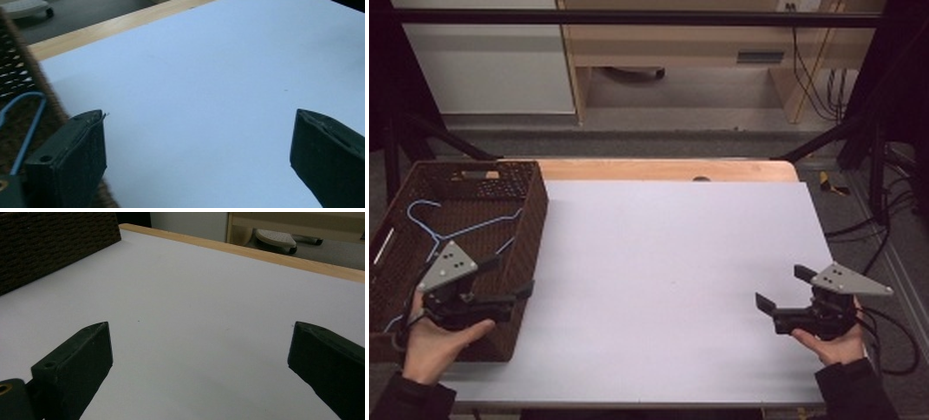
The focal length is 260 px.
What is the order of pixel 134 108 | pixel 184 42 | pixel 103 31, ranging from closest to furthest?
pixel 134 108
pixel 184 42
pixel 103 31

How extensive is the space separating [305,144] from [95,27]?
1.659ft

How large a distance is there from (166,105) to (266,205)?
0.169 metres

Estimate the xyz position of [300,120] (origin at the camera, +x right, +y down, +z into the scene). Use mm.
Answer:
(42, 6, 92)

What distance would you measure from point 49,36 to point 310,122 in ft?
5.634

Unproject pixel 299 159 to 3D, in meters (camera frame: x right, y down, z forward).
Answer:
(0.043, 0.020, 0.094)

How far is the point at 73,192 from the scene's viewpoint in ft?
0.227

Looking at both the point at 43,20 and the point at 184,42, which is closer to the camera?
the point at 184,42

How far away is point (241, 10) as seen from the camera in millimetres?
544

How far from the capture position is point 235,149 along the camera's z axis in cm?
29.7

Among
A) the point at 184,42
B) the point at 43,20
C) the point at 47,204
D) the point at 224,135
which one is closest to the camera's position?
the point at 47,204

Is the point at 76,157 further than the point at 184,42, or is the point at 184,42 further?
the point at 184,42

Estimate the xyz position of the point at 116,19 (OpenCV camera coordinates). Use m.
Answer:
(-0.139, -0.178, 0.538)

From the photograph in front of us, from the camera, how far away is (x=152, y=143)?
0.978ft

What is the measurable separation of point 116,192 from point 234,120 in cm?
16.7

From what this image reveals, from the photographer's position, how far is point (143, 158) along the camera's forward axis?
0.283 metres

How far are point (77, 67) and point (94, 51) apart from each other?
0.049 meters

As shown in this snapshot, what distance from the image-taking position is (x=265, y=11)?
544mm

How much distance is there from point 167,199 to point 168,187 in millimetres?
13

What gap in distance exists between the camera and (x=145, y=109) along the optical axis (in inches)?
13.24

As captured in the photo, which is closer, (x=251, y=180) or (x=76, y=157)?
(x=76, y=157)

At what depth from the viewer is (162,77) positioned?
384 millimetres

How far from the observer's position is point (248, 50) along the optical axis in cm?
44.0
